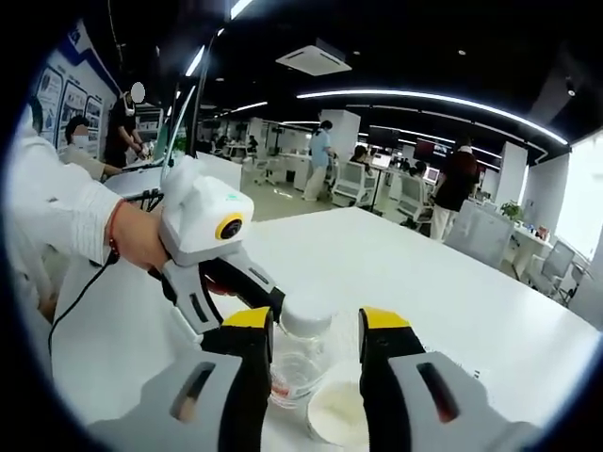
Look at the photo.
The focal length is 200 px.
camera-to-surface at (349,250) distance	0.56 metres
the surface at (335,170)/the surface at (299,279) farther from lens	The surface at (335,170)
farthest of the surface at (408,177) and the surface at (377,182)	The surface at (377,182)
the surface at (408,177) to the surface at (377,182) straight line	0.98 metres
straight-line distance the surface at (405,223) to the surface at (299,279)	2.79 metres
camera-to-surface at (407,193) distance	2.56 metres
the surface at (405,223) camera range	2.78 metres
